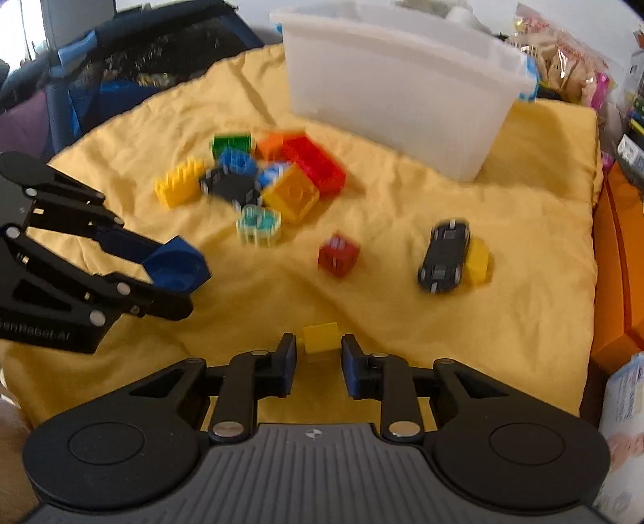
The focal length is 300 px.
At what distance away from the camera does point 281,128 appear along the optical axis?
322 mm

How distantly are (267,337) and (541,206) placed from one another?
317mm

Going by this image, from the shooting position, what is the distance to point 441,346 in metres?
0.177

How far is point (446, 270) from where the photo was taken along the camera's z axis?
0.195 metres

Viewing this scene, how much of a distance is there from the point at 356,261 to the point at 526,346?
0.471ft

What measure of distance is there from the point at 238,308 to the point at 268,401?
0.207 feet

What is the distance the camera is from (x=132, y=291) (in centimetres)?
12.8

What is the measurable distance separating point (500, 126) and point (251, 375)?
0.284 meters

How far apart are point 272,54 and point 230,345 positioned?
19.74 inches

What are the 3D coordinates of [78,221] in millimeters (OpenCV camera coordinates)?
(-141, -30, 132)

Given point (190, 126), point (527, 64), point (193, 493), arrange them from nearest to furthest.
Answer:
point (193, 493) → point (527, 64) → point (190, 126)

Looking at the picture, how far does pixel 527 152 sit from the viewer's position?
0.311 m

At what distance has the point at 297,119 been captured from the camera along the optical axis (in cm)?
33.8

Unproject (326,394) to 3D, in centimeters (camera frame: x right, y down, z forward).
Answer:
(0.3, 6.8, 15.8)

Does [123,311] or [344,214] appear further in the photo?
[344,214]

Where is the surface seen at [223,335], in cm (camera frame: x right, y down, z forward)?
(-5.9, 3.8, 17.4)

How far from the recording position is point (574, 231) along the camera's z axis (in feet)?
0.808

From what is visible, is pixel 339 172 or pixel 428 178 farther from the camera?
pixel 428 178

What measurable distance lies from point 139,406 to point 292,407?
4.23 inches

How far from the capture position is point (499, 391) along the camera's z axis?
0.066 m

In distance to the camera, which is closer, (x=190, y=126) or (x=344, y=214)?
(x=344, y=214)

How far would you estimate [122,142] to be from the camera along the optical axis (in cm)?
29.8

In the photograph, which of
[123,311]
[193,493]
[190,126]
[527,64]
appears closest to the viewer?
[193,493]
